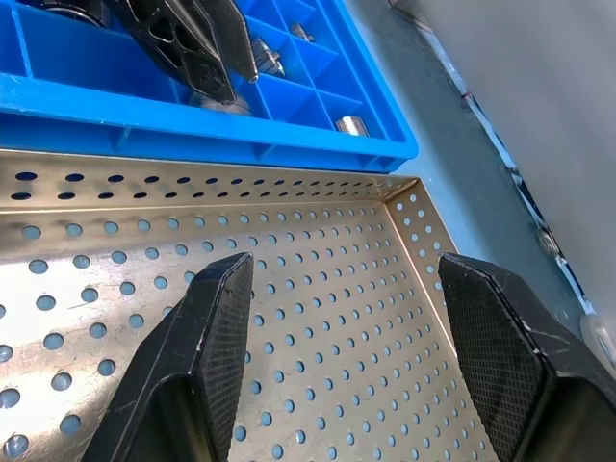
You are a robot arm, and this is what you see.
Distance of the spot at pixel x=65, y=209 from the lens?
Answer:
Approximately 15.6 cm.
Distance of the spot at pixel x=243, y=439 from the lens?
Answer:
Approximately 16.2 cm.
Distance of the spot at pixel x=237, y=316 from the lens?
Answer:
Approximately 8.7 cm.
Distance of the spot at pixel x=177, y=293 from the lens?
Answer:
Approximately 17.3 cm.
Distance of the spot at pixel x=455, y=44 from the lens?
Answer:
Approximately 58.6 cm.
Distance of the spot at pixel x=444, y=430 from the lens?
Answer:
Approximately 24.2 cm.
